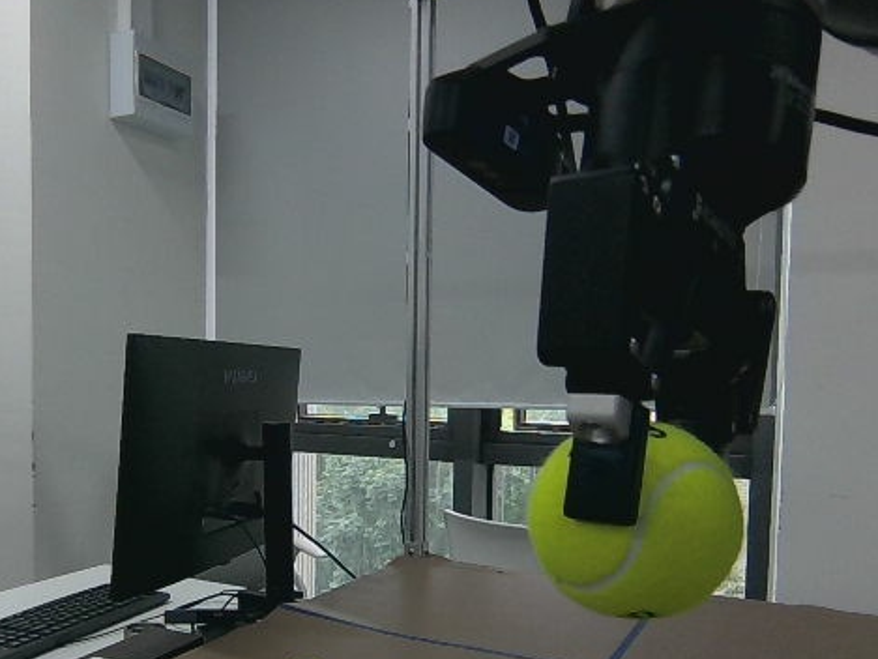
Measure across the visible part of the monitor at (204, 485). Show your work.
True size ≈ 32.0 cm
Endpoints: (202, 574), (208, 342)
Apparent size = √((208 - 202)² + (574 - 342)²) = 232 px
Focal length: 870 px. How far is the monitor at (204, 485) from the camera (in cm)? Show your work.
Distance = focal length · true size / apparent size = 870 · 32.0 / 232 = 120.0 cm
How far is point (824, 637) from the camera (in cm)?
101.7
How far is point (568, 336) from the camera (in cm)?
26.0
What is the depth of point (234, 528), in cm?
128.5
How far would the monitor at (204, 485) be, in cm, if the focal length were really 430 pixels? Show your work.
Distance = focal length · true size / apparent size = 430 · 32.0 / 232 = 59.3 cm
